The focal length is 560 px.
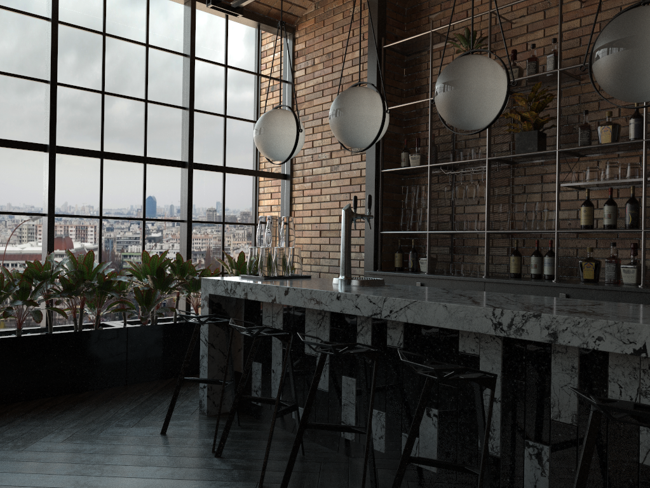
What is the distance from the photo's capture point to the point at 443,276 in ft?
14.8

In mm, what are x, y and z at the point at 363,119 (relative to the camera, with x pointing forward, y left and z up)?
(3004, -203, 661)

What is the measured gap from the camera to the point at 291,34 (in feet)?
20.2

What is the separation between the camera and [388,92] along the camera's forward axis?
5.36 metres

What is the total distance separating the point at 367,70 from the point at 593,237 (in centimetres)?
252

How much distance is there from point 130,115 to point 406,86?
2604 millimetres

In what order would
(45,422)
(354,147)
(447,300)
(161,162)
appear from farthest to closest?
(161,162)
(45,422)
(354,147)
(447,300)

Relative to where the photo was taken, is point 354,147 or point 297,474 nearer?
point 297,474

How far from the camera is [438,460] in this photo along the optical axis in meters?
2.17

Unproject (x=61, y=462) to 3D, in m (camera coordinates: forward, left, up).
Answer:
(2.86, 1.34, -1.11)

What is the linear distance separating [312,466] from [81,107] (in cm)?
355

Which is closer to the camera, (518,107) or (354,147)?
(354,147)

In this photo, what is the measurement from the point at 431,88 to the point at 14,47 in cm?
336

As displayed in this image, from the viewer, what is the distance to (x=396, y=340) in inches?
108

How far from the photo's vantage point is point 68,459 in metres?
2.91

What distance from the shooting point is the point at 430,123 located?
4817 mm

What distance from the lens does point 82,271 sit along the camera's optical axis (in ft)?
13.8

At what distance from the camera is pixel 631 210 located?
147 inches

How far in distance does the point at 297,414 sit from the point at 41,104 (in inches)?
131

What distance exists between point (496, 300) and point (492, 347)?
0.21 m

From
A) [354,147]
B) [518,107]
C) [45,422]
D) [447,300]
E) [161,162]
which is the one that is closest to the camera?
[447,300]

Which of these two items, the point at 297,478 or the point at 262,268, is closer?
the point at 297,478

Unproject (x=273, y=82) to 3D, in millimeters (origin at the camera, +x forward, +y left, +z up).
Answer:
(6075, 555, 1741)
